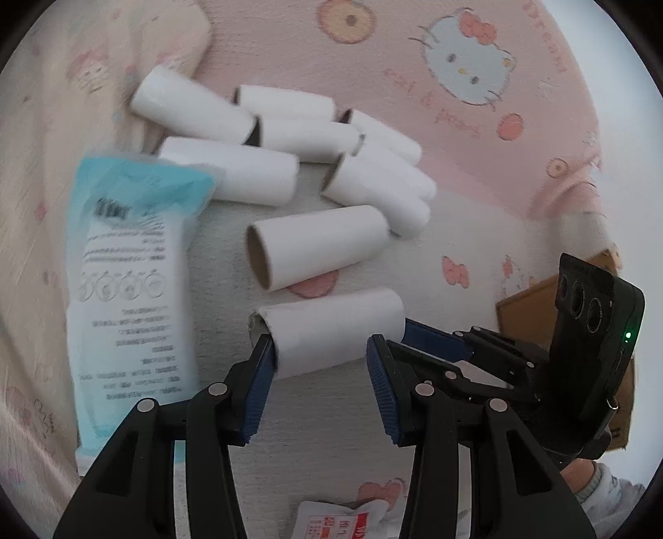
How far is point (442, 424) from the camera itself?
2.37 inches

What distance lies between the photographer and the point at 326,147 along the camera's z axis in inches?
8.21

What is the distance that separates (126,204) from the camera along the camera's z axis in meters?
0.109

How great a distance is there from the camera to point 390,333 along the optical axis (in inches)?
6.24

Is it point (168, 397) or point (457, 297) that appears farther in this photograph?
point (457, 297)

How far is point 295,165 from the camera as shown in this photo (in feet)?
0.551

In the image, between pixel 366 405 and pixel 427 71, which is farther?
pixel 427 71

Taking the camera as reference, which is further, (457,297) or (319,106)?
(457,297)

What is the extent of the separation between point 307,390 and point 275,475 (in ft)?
0.215

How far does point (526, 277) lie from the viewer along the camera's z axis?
1.342 feet

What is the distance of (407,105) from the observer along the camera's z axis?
0.284m

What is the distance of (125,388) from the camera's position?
7.4 cm

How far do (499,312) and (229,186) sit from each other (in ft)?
1.188

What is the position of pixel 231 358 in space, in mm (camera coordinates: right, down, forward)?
(-60, 51, 144)

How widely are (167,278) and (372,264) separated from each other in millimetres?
169

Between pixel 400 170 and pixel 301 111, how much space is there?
4.49 inches

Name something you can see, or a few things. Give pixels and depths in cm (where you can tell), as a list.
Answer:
- blue-and-white packet (129,265): 9.2 cm
- pink blanket (290,50)
- red-and-white wrapper (344,523)
- cardboard box (535,311): 24.7 cm

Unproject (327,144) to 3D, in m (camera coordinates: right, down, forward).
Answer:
(0.000, -0.117, 0.207)
